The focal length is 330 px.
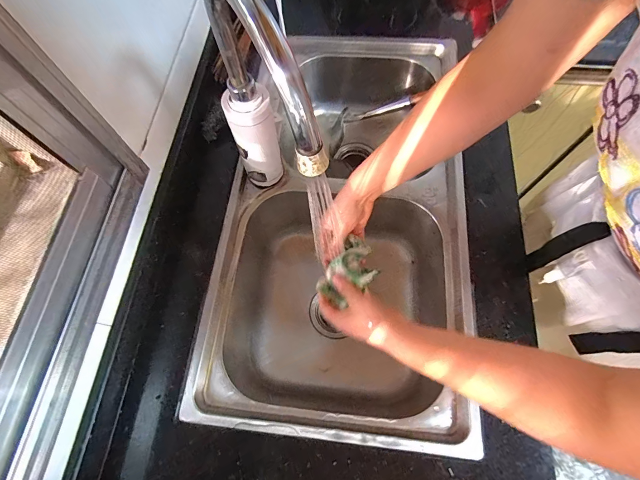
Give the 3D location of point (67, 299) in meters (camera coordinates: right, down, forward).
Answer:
(-0.289, 0.068, 0.377)

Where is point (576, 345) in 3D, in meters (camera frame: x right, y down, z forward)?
(0.390, 0.160, 0.500)

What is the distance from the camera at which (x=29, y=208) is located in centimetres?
47.2

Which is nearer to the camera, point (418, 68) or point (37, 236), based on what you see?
point (37, 236)

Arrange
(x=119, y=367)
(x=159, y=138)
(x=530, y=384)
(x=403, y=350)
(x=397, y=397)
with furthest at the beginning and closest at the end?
(x=397, y=397) → (x=159, y=138) → (x=119, y=367) → (x=403, y=350) → (x=530, y=384)

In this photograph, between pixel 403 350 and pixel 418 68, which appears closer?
pixel 403 350

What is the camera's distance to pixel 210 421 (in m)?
0.442

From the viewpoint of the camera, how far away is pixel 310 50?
2.298 feet

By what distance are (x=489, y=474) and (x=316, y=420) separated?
222 millimetres

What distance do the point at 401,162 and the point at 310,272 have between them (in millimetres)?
364

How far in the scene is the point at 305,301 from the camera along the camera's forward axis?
0.730 m

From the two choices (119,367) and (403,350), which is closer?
(403,350)

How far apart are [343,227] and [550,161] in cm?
80.3

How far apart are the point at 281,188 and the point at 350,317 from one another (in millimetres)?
270

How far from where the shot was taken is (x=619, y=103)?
0.239m

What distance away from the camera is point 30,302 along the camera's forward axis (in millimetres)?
342

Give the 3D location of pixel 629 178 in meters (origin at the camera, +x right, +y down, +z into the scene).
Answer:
(0.229, -0.045, 0.244)

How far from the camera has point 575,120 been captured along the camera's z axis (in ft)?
2.730

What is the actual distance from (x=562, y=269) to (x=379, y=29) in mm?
928

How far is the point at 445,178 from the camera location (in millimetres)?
574

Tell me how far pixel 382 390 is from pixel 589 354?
324mm

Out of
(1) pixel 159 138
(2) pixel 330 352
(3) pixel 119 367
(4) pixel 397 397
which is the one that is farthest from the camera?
(2) pixel 330 352

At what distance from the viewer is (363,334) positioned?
439 millimetres
